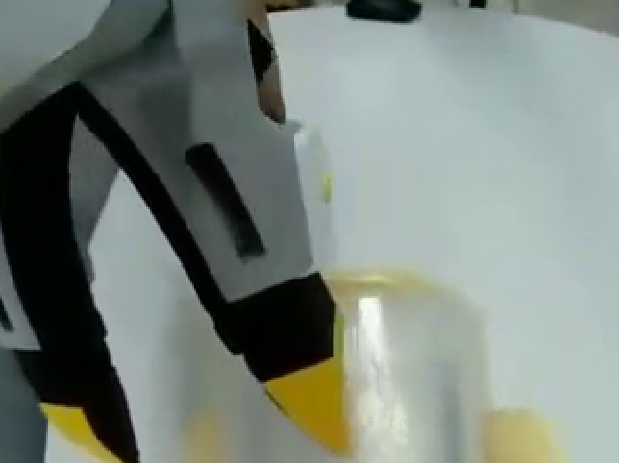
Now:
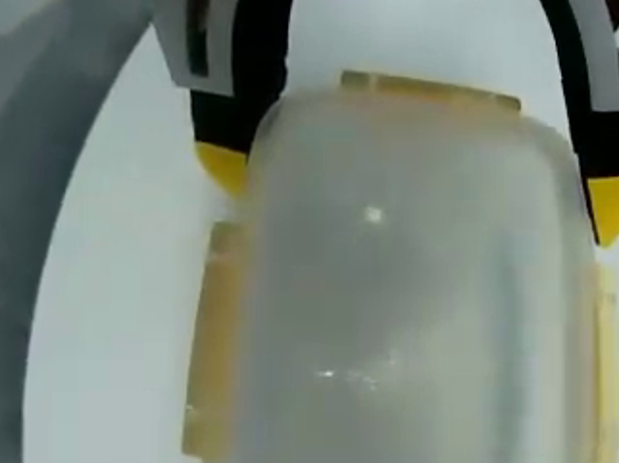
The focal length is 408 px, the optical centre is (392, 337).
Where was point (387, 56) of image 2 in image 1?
hidden
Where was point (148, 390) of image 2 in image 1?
hidden
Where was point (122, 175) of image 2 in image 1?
[110, 294]
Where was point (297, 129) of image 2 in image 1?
hidden
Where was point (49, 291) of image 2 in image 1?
hidden
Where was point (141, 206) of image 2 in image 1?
[125, 317]
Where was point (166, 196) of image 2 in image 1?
[142, 309]
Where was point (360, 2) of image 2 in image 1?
hidden
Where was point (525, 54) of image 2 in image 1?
[420, 144]
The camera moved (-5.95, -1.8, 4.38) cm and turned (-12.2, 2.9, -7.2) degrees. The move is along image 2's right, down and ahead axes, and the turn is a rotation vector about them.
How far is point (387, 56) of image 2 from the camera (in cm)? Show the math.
Same point in image 1: hidden, so can't triangulate
Depth ≈ 20.4 cm
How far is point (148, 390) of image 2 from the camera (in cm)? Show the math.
Same point in image 1: hidden, so can't triangulate
Depth ≈ 15.7 cm
